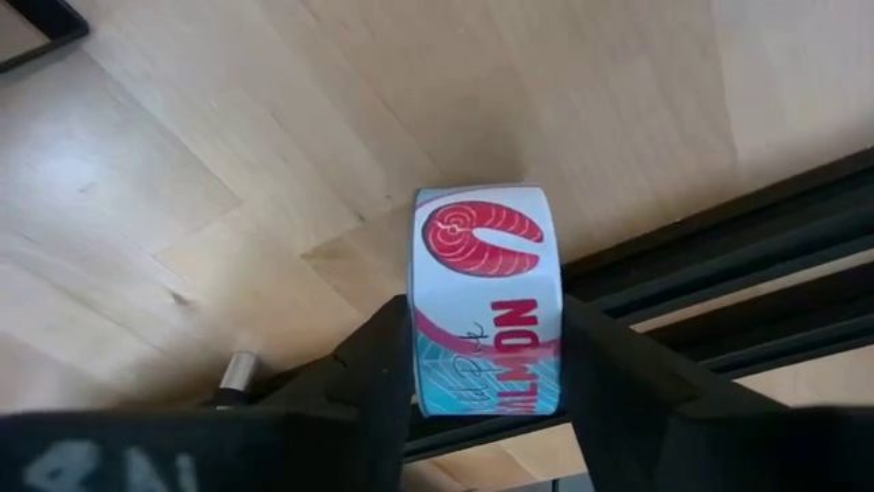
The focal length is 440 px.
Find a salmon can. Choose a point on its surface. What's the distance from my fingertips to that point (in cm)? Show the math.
Where the fingertips would meet: at (477, 319), depth ≈ 10.9 cm
Salmon can: at (484, 286), depth ≈ 9.6 cm
Forward = object depth - fingertip depth = 9.6 - 10.9 = -1.3 cm
Right of the fingertips ≈ 0.0 cm
Down from the fingertips ≈ -0.9 cm
Total distance = √(forward² + right² + down²) = √((-1.3)² + 0.0² + (-0.9)²) = 1.6 cm
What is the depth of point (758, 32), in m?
0.11
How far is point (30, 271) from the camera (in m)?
0.17
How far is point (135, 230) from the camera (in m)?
0.15
